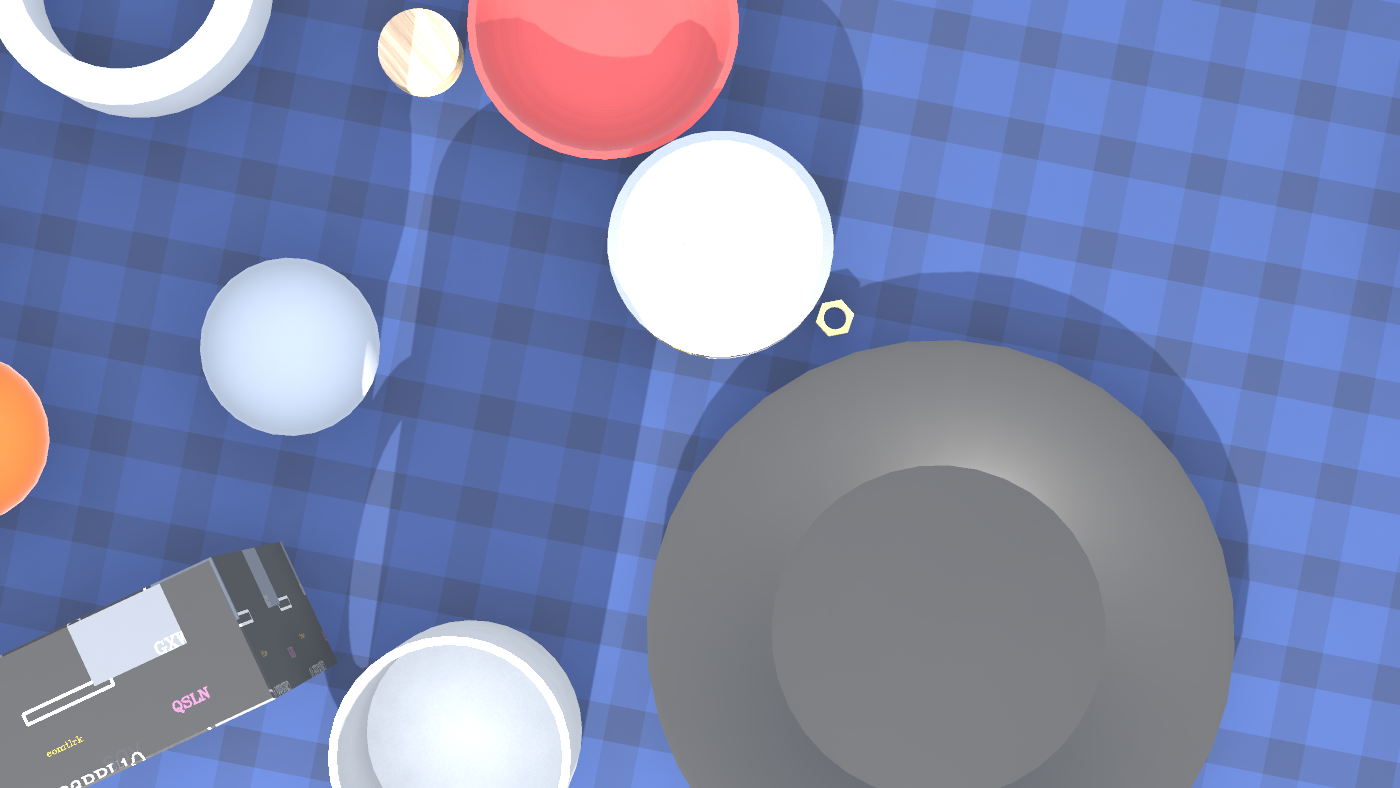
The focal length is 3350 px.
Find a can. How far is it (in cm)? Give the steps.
Location: (720, 244)
Edge pixels: (640, 324), (800, 164)
Size in pixels = √((800 − 640)² + (324 − 164)²) = 226 px
Real size ≈ 8.5 cm
Depth = focal length × real size / size in pixels = 3350 × 8.5 / 226 = 126.0 cm
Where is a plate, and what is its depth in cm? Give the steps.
Location: (940, 587)
Edge pixels: (655, 564), (1225, 564)
Size in pixels = 1225 − 655 = 570 px
Real size ≈ 21.6 cm
Depth = focal length × real size / size in pixels = 3350 × 21.6 / 570 = 126.9 cm
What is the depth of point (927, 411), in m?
1.278
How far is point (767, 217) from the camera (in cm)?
125.5
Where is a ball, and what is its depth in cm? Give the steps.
Location: (289, 346)
Edge pixels: (200, 347), (379, 347)
Size in pixels = 379 − 200 = 179 px
Real size ≈ 6.6 cm
Depth = focal length × real size / size in pixels = 3350 × 6.6 / 179 = 123.5 cm
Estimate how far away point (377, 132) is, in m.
1.291
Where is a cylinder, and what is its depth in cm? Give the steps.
Location: (420, 52)
Edge pixels: (396, 16), (445, 89)
Size in pixels = √((445 − 396)² + (89 − 16)²) = 88 px
Real size ≈ 3.3 cm
Depth = focal length × real size / size in pixels = 3350 × 3.3 / 88 = 125.6 cm
